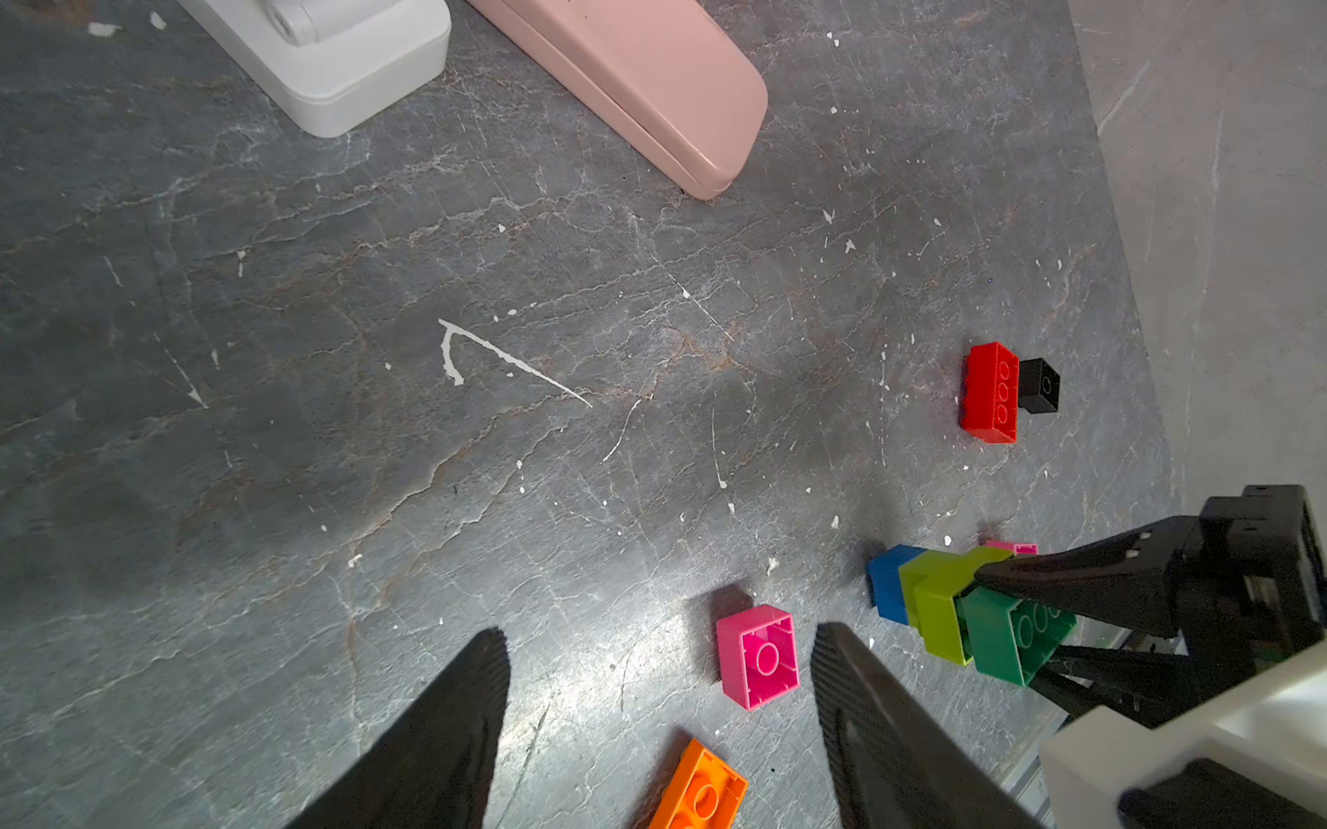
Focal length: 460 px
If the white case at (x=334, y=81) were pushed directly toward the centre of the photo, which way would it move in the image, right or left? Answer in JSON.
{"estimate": "right"}

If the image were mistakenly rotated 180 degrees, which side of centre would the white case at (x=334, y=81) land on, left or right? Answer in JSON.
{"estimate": "right"}

